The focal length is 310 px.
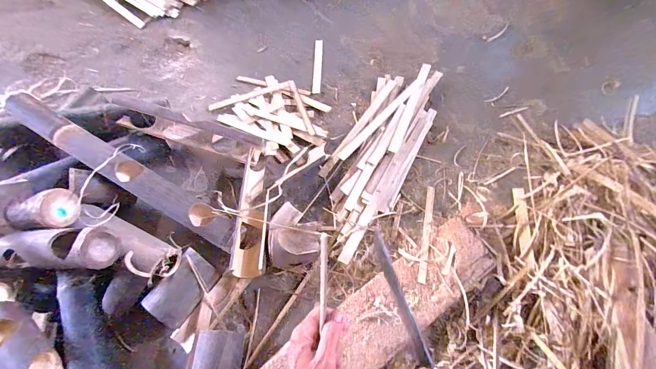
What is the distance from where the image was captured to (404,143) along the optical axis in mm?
754

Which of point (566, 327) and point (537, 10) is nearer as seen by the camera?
point (566, 327)

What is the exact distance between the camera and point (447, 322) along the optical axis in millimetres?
571

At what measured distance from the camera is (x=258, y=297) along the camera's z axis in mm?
621

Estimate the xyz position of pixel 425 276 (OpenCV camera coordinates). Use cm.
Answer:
(18.5, 17.5, 58.4)

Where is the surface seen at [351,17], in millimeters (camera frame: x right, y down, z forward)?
(77, -557, 1029)

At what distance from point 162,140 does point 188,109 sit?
0.144 meters

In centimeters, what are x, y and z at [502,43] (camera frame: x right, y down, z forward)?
(53.0, -43.1, 93.9)

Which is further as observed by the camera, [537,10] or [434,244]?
[537,10]

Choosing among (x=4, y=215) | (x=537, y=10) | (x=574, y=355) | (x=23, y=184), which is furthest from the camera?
(x=537, y=10)

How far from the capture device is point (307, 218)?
69.4 cm

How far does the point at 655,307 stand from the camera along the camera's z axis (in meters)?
0.536

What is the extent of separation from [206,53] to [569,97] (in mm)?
1087

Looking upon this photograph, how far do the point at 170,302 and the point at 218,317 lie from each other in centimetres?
9.2

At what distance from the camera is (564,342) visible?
0.519 metres

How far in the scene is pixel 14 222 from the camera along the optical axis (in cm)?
58.2

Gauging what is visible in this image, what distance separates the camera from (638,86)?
79.8 cm

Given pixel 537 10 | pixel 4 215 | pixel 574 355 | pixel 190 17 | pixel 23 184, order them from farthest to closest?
pixel 190 17 > pixel 537 10 > pixel 23 184 > pixel 4 215 > pixel 574 355

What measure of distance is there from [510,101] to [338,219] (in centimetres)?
56.3

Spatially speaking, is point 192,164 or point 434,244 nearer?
point 434,244

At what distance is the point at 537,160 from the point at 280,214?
2.026 feet

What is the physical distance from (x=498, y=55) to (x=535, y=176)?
0.432 m

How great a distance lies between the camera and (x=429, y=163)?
75.2 cm
